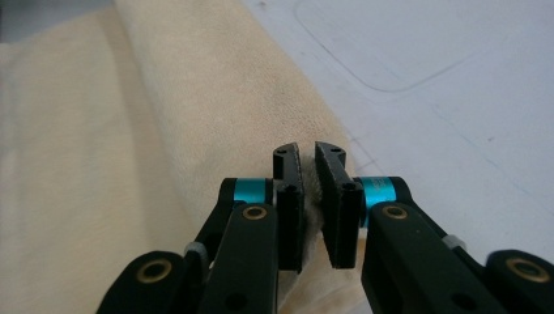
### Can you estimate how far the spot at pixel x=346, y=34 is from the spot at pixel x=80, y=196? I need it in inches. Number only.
9.4

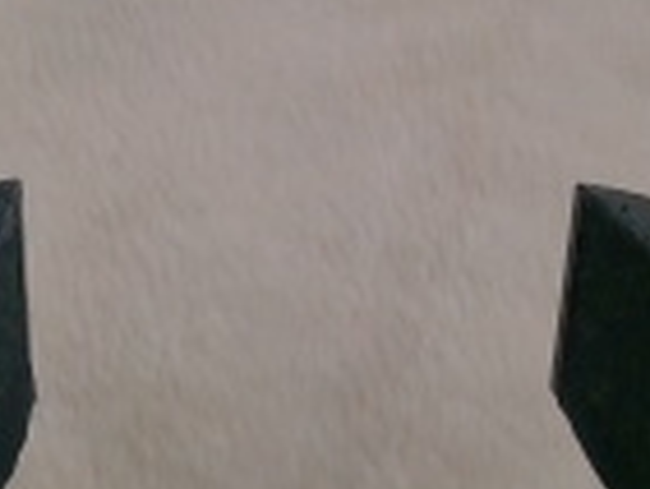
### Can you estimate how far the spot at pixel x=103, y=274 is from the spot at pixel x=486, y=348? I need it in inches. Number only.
3.0

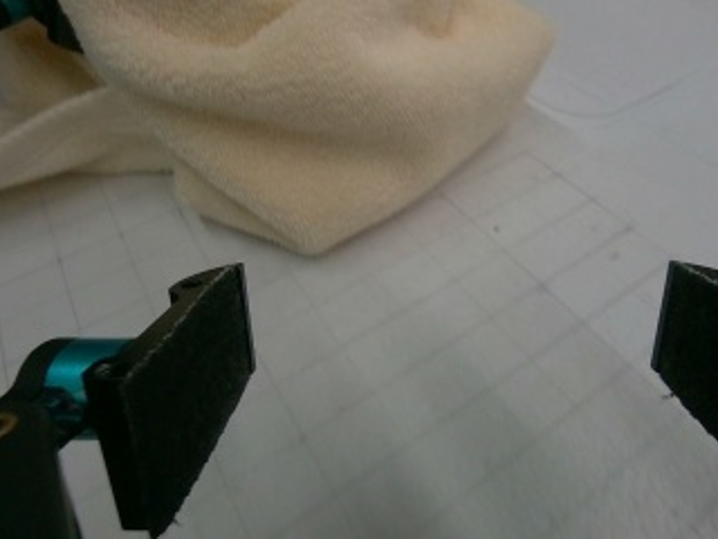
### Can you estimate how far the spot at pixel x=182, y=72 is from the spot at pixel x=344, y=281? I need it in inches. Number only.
3.4

